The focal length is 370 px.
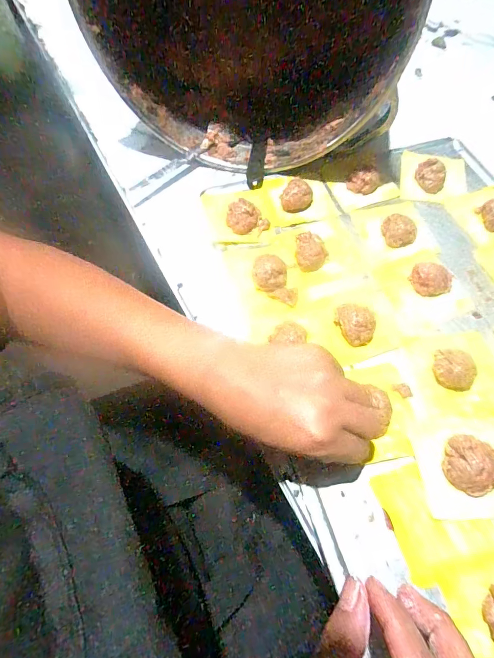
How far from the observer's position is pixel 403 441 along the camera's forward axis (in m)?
0.29

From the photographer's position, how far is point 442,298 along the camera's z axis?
0.36 metres

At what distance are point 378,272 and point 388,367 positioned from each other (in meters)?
0.10

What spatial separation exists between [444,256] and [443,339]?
104 mm

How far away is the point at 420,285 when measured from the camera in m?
0.36

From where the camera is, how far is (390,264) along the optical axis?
0.38 meters

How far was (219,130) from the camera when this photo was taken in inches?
17.87

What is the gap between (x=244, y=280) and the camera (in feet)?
1.21

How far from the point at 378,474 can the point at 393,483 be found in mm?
12

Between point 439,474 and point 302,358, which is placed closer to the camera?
point 302,358

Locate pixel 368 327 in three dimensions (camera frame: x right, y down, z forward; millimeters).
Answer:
(108, -2, 326)

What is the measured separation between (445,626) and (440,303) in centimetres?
26.0

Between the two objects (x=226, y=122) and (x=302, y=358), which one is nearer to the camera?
(x=302, y=358)

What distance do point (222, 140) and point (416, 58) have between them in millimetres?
371

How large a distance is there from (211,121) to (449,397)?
40.6cm

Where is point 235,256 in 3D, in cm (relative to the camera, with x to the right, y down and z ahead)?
(-1.2, -7.5, 38.1)

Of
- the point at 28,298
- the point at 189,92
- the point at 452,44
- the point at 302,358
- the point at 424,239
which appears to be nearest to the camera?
the point at 302,358

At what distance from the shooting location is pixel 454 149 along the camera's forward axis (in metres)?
0.46

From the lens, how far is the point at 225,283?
0.37m

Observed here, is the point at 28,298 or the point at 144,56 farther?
the point at 144,56

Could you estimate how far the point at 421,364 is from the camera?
32.2 centimetres

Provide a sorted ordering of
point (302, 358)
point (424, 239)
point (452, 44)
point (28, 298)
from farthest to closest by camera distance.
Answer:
point (452, 44) → point (424, 239) → point (28, 298) → point (302, 358)

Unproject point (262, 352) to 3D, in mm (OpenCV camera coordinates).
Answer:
(10, 16, 253)
